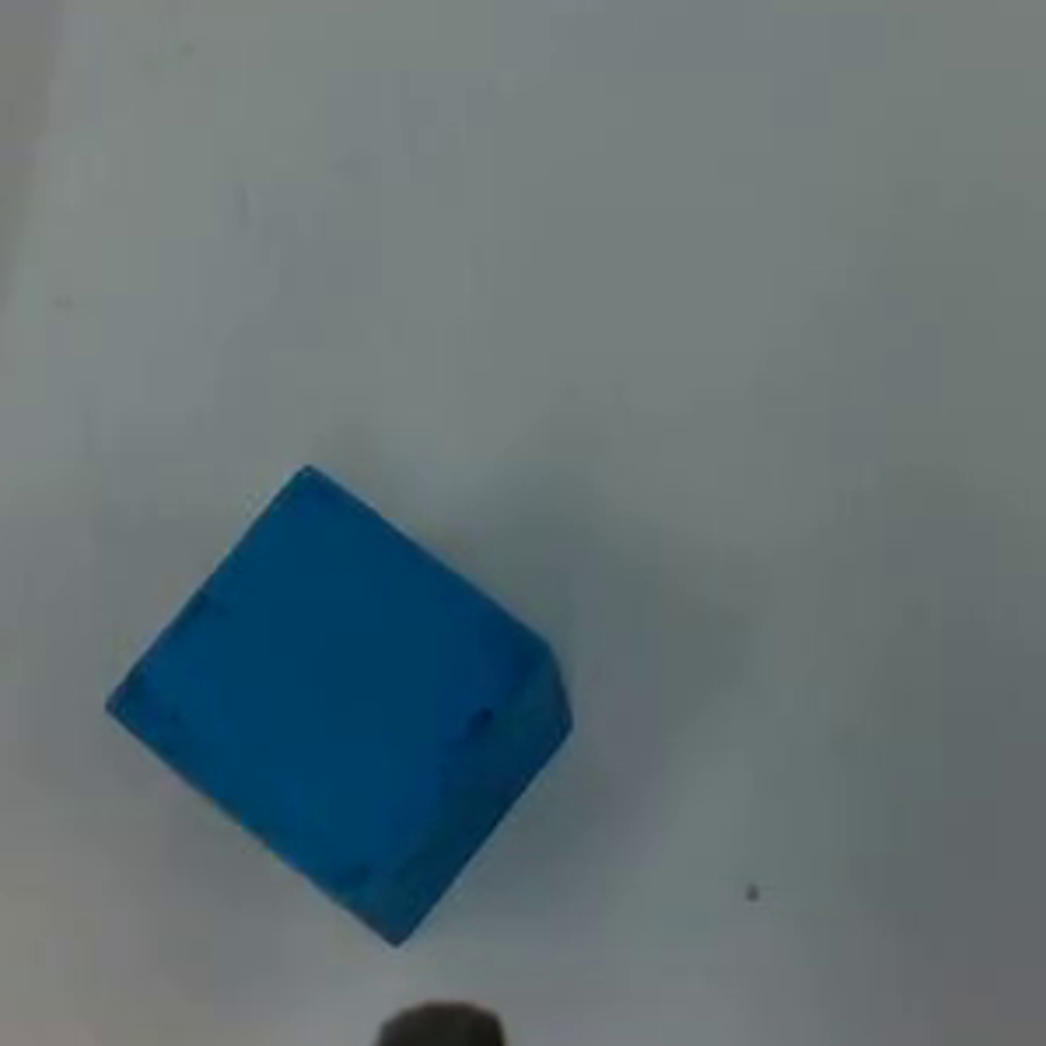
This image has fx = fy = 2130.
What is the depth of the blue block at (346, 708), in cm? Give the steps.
True span ≈ 4.9 cm
Endpoints: (250, 827), (456, 574)
Span in pixels = √((456 - 250)² + (827 - 574)²) = 326 px
Depth = focal length × true span / span in pixels = 2130 × 4.9 / 326 = 32.0 cm
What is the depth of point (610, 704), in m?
0.374
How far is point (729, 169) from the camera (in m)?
0.407
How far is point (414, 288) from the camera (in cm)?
40.3
